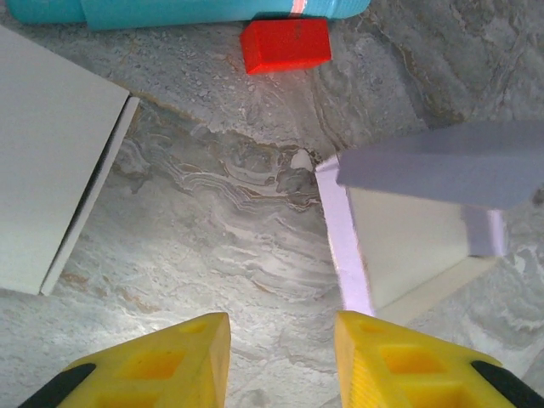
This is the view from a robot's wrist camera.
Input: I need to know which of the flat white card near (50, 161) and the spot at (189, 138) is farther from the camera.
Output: spot at (189, 138)
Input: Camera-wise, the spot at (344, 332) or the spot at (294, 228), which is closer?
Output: spot at (344, 332)
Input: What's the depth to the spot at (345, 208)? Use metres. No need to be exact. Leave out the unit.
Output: 0.24
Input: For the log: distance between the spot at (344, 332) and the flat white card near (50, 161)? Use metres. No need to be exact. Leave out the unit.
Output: 0.18
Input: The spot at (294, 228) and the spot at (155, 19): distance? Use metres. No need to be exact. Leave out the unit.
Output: 0.18
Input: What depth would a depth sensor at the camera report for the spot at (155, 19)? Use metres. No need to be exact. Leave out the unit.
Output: 0.21
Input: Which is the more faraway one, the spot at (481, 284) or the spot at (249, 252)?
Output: spot at (481, 284)
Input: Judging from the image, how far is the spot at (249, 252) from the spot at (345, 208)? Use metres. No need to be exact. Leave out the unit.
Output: 0.09
